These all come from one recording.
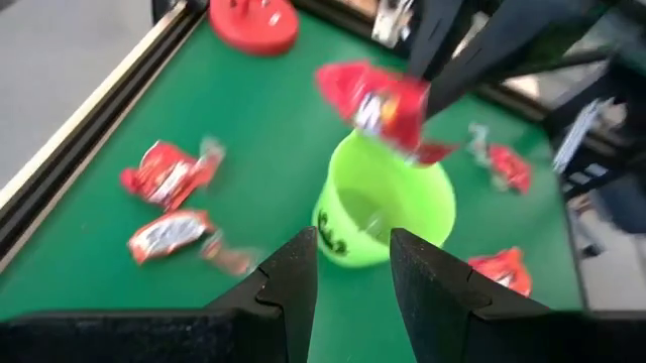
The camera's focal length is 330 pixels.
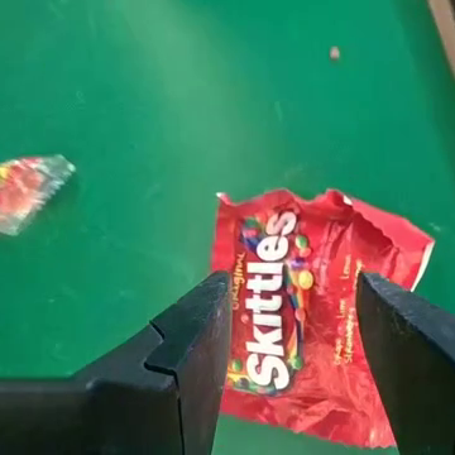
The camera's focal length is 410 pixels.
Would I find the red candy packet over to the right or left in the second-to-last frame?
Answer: Left.
